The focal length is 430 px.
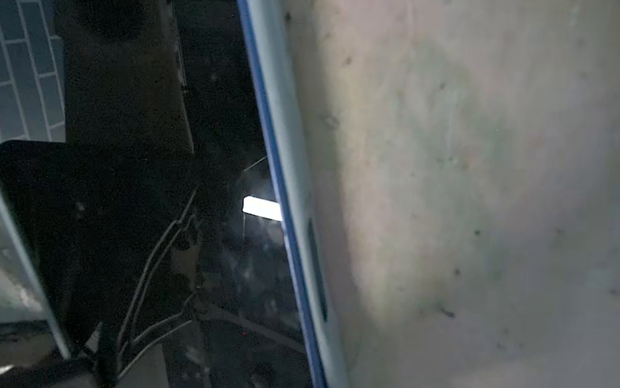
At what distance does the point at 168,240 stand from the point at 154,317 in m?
0.02

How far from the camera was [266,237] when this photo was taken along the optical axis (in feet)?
0.29

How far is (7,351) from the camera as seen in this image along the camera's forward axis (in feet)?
0.33

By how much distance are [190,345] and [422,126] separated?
0.07 metres

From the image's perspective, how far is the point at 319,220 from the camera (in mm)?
88

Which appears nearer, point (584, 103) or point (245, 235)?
point (584, 103)

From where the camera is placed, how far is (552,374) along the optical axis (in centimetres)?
8.5

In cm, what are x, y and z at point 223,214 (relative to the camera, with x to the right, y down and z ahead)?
(-1.8, 0.4, 8.8)

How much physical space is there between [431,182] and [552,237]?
23 millimetres

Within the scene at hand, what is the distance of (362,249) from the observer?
0.287 feet

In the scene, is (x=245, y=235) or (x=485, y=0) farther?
(x=245, y=235)

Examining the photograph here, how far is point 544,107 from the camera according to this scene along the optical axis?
0.07 m

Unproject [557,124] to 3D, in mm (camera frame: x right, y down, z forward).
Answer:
(40, -10, 69)

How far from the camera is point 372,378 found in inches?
3.88

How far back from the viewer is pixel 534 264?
0.257 feet

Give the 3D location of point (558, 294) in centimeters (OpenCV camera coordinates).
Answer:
(4.6, 1.7, 7.9)

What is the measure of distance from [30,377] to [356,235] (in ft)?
0.25

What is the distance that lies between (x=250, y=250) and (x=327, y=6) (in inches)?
1.84

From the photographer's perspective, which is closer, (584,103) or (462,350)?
(584,103)

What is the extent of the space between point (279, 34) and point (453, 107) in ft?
0.10

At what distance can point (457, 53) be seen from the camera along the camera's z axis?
70 millimetres
